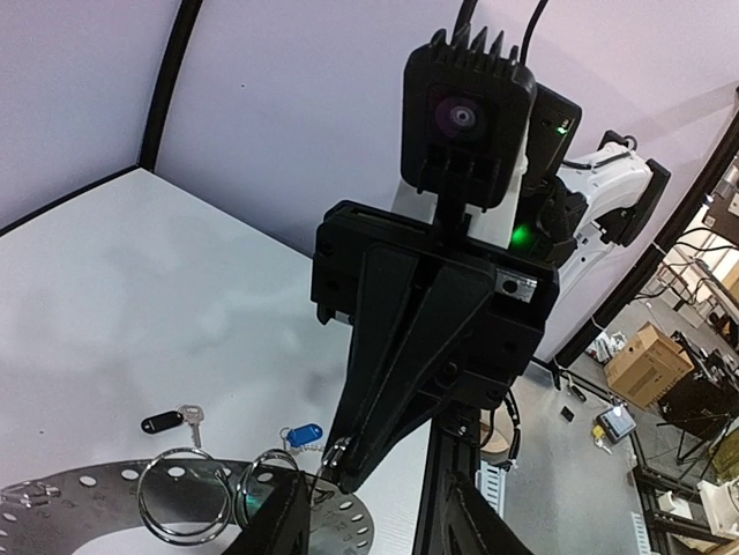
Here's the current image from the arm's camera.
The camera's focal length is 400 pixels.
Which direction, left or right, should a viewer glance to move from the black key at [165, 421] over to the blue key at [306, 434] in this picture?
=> right
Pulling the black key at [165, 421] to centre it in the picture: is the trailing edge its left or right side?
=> left
